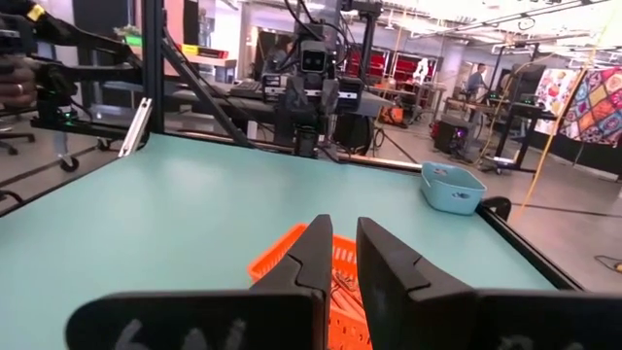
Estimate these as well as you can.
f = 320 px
Measured against the claw, the orange tray at <348, 333> lies right.
The remaining forward travel before the fingers are even with the orange tray at <348, 333> is 9.9 cm.
